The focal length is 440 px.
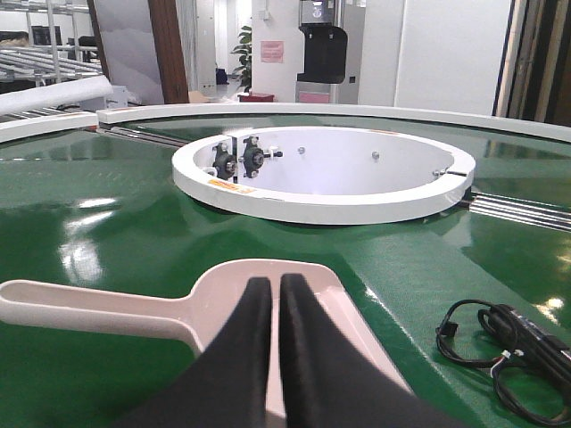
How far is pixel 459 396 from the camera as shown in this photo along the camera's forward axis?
0.339 meters

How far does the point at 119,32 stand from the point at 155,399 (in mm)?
2255

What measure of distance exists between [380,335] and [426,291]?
102 millimetres

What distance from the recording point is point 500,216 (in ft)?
2.285

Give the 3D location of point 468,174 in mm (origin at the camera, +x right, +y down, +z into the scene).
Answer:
(345, -35, 782)

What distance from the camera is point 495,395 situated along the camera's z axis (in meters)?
0.341

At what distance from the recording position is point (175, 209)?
2.259 ft

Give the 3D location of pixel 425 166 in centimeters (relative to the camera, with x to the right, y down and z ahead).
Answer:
(34.9, -6.4, 101.9)

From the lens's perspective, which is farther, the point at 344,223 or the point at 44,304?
the point at 344,223

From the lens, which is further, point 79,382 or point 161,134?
point 161,134

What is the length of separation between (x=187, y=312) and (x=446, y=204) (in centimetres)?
50.2

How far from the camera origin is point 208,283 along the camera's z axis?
37.4 cm

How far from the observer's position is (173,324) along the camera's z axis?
296 millimetres

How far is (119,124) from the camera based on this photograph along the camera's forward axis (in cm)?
141.2

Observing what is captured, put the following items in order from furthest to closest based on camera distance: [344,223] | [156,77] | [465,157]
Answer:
[156,77], [465,157], [344,223]

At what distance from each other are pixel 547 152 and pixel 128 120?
1.239m

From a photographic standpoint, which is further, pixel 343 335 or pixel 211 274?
pixel 211 274

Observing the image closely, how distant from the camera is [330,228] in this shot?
0.628 metres

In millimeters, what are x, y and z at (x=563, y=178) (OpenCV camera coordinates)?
(597, -31, 914)

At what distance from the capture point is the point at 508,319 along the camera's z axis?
0.389 metres

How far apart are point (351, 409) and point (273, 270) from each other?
359 mm

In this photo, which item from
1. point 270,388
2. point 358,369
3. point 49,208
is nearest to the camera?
point 358,369

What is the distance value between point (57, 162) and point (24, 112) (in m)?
0.865
